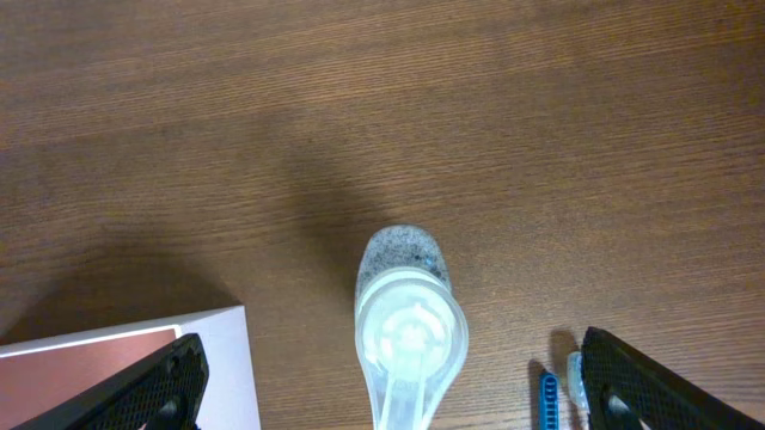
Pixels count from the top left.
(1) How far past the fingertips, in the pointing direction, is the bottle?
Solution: 0.041 meters
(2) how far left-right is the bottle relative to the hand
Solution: right 0.011 meters
